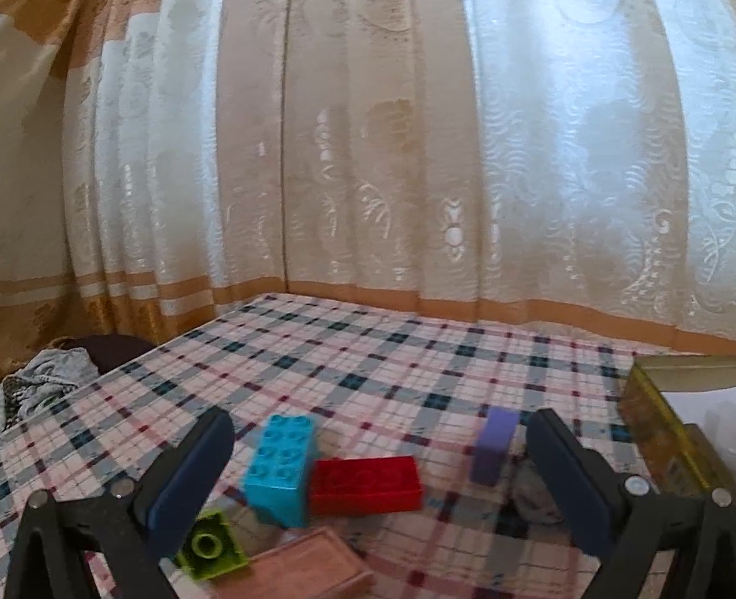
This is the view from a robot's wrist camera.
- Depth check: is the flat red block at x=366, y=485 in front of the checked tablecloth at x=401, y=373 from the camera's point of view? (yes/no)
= yes
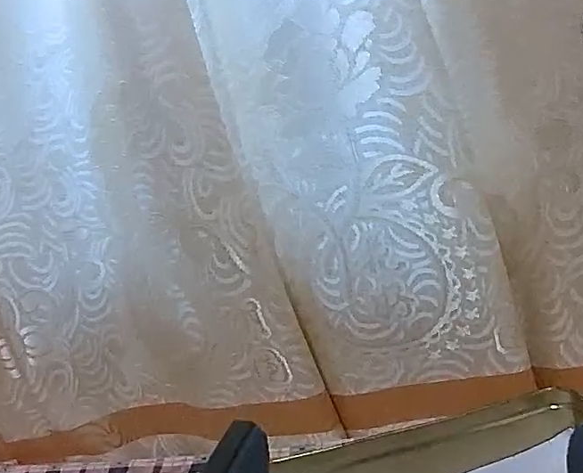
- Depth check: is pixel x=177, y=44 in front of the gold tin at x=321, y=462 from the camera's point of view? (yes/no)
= no
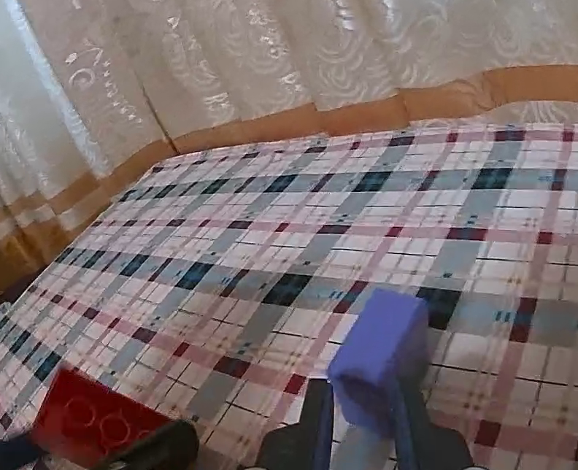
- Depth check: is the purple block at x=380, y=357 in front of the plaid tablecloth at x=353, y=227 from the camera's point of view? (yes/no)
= yes
